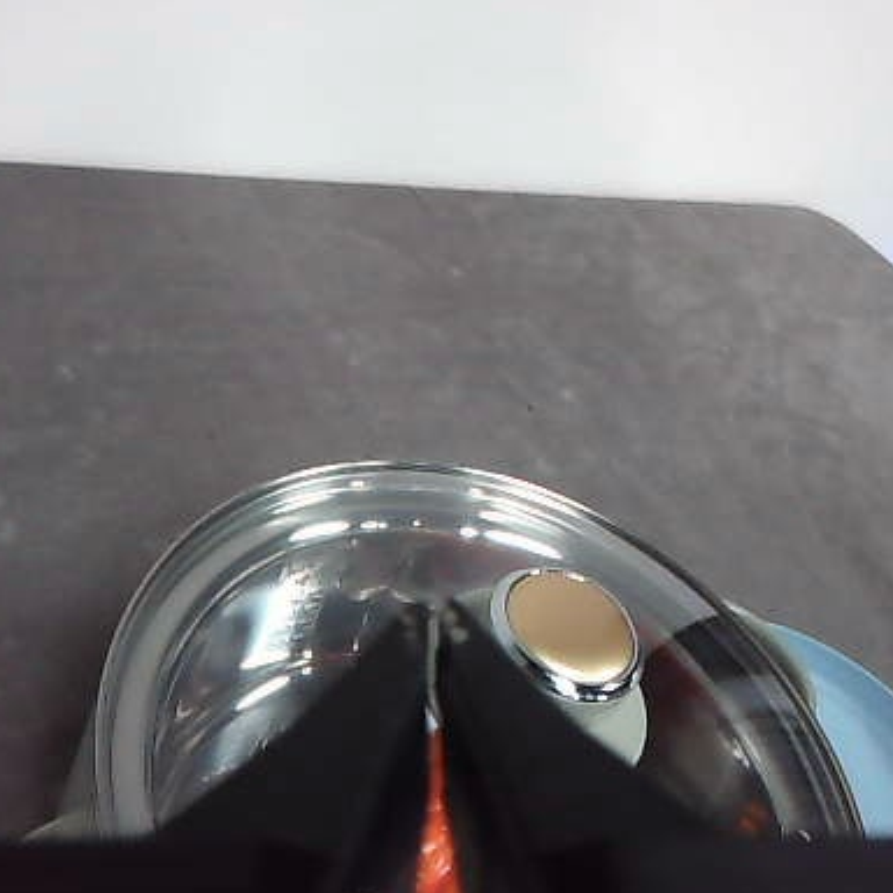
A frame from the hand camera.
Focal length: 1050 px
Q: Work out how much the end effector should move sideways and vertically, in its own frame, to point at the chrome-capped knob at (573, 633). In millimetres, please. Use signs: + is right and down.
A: [37, 81]
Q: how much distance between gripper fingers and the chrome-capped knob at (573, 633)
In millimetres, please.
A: 159
